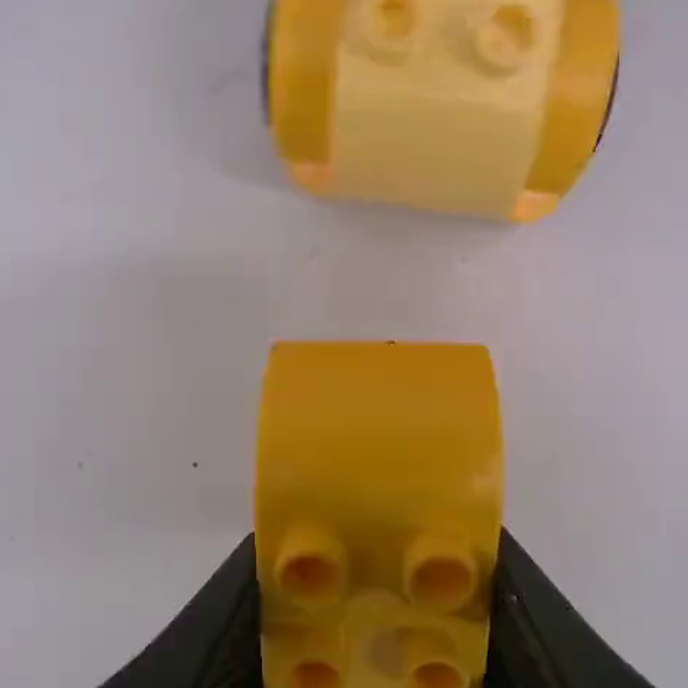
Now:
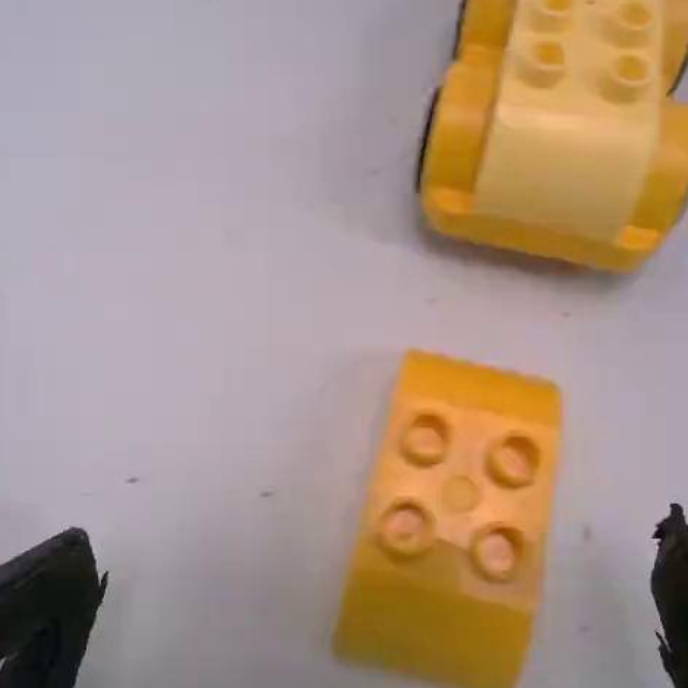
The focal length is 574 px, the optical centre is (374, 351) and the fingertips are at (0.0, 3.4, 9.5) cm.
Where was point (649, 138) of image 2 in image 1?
[536, 105]
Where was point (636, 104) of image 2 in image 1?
[515, 75]
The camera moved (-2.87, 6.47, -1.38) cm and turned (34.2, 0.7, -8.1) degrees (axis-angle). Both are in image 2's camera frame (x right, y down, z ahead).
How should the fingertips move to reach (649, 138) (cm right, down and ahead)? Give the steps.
Match in image 1: (536, 105)
Lens distortion: small
Corrected for the turn = (536, 105) rotated by (-34.2, -0.7, 8.1) degrees = (527, 485)
Parallax in y = 485 - 138 = 347 px
Pixels from centre = 485 - 351 = 134 px
Depth = (focal length × move down - pixels from centre × move ahead) / parallax = (574 × 6.47 - 134 × (-1.38)) / 347 = (3713.78 - (-184.92)) / 347 = 3898.7 / 347 = 11.2 cm
Right of the camera = (x - centre x) × depth / focal length = (649 - 374) × 11.2 / 574 = 5.4 cm
Down from the camera = (y - centre y) × depth / focal length = (138 - 351) × 11.2 / 574 = -4.2 cm
From the fingertips = (right, down, depth) - fingertips = (5.4, -4.2, 11.2) - (0.0, 3.4, 9.5) = (5.4, -7.6, 1.7) cm
Would the fingertips close on that exact spot? no
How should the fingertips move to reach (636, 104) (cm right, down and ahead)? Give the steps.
Match in image 1: (515, 75)
Lens distortion: small
Corrected for the turn = (515, 75) rotated by (-34.2, -0.7, 8.1) degrees = (507, 456)
Parallax in y = 456 - 104 = 352 px
Pixels from centre = 456 - 351 = 105 px
Depth = (focal length × move down - pixels from centre × move ahead) / parallax = (574 × 6.47 - 105 × (-1.38)) / 352 = (3713.78 - (-144.9)) / 352 = 3858.68 / 352 = 11.0 cm
Right of the camera = (x - centre x) × depth / focal length = (636 - 374) × 11.0 / 574 = 5.0 cm
Down from the camera = (y - centre y) × depth / focal length = (104 - 351) × 11.0 / 574 = -4.7 cm
From the fingertips = (right, down, depth) - fingertips = (5.0, -4.7, 11.0) - (0.0, 3.4, 9.5) = (5.0, -8.1, 1.5) cm
Would the fingertips close on that exact spot? no
